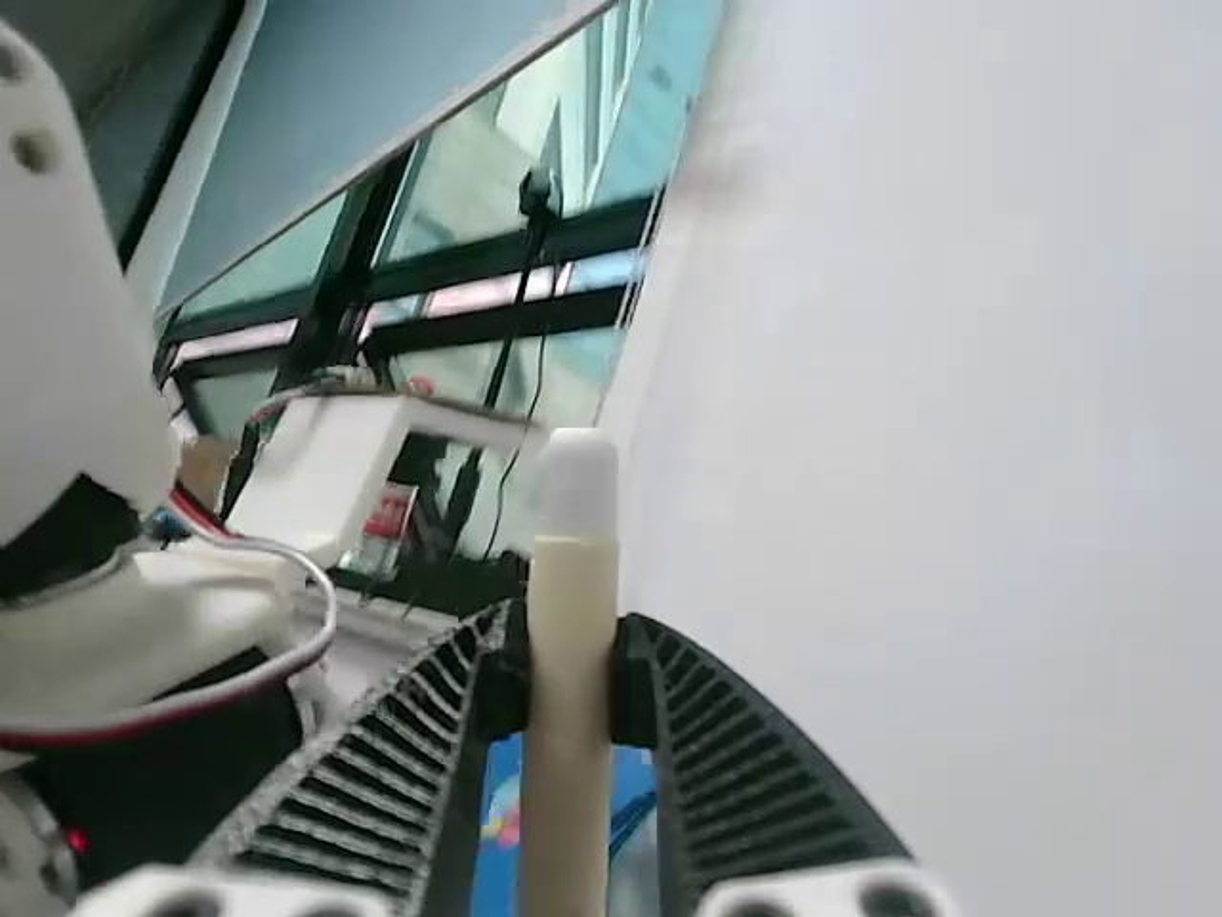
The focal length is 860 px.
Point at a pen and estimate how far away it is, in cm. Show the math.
Position in the image: (569, 725)
Opposite edges: (531, 672), (608, 674)
Apparent size = √((608 − 531)² + (674 − 672)²) = 77 px
Real size ≈ 1.1 cm
Distance = focal length × real size / apparent size = 860 × 1.1 / 77 = 12.3 cm
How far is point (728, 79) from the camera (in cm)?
82.0
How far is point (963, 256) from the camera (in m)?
0.580
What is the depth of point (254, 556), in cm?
14.6
